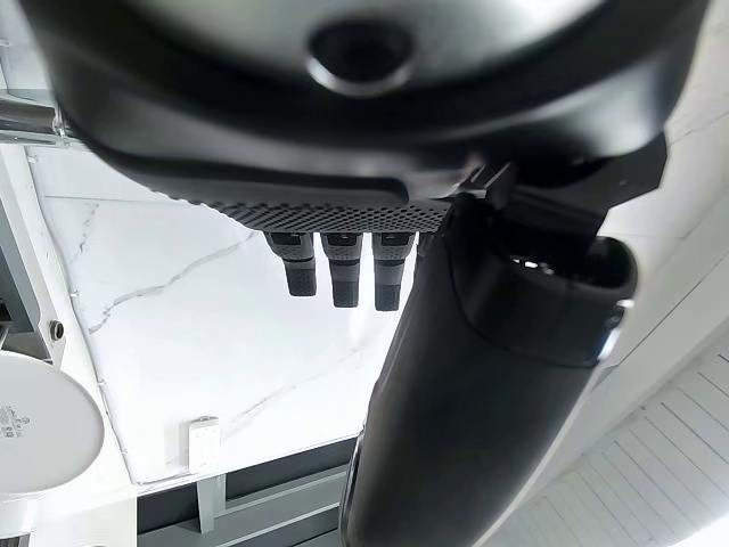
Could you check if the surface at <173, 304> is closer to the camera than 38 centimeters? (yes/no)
no
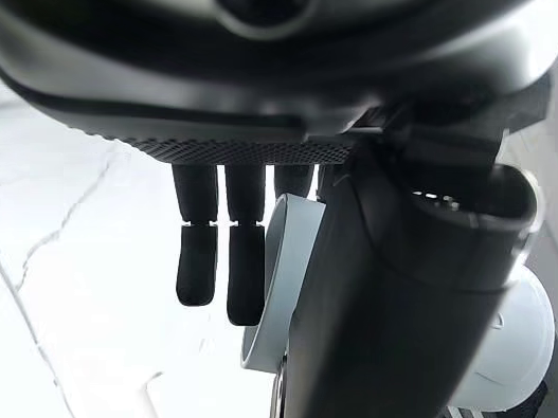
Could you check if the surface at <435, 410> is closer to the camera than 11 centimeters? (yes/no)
yes
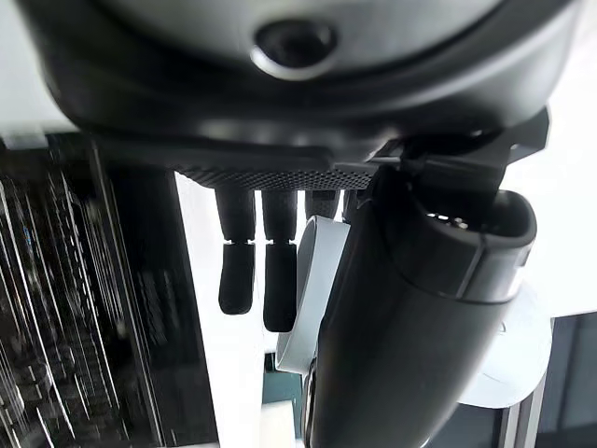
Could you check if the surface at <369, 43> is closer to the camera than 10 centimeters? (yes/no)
yes
